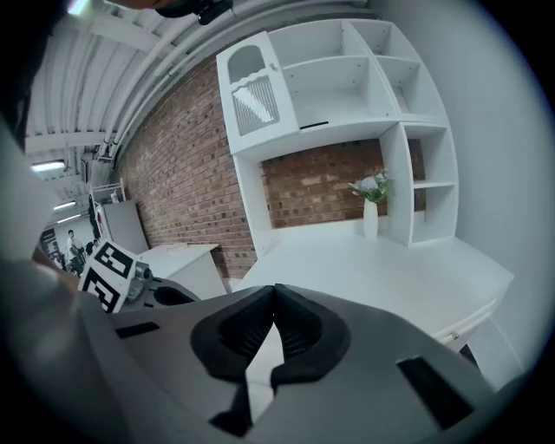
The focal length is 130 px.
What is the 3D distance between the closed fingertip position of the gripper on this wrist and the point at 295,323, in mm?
43

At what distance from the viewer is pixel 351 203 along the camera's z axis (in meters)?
0.707

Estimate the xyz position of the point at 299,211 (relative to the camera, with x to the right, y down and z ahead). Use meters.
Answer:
(0.149, -0.046, 0.810)

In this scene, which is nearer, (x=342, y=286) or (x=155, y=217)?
(x=342, y=286)

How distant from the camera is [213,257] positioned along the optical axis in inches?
45.25

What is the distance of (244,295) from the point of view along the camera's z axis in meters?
0.084

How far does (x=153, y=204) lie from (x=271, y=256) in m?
1.675

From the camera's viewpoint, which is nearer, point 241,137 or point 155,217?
point 241,137

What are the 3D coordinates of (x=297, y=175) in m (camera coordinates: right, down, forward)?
(0.132, -0.257, 0.756)

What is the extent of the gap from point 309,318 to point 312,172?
76.8 cm

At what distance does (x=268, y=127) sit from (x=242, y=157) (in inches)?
7.72

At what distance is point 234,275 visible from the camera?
44.44 inches

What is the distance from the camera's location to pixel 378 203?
650 millimetres

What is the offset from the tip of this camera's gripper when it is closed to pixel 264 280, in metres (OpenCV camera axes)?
(-0.034, 0.179, 0.354)

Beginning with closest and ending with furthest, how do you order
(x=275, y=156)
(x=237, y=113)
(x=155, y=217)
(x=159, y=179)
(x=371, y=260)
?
(x=371, y=260) < (x=237, y=113) < (x=275, y=156) < (x=159, y=179) < (x=155, y=217)

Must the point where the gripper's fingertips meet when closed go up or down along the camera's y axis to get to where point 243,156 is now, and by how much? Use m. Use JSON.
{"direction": "up", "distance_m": 0.347}

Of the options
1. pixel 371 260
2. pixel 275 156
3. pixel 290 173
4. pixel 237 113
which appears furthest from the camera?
pixel 290 173

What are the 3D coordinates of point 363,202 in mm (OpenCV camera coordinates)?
(518, -95, 684)

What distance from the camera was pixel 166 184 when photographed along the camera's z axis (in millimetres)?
1114

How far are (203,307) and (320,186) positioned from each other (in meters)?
0.779

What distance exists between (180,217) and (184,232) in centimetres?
16.7

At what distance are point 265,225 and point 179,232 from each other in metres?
1.113

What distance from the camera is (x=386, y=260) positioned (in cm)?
38.9

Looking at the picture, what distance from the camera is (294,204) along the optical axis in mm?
808

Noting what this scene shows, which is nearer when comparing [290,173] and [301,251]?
[301,251]

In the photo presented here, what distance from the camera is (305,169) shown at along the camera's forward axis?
2.406 feet

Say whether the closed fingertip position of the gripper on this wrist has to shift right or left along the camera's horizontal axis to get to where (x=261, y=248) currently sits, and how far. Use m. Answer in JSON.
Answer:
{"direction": "left", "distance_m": 0.065}
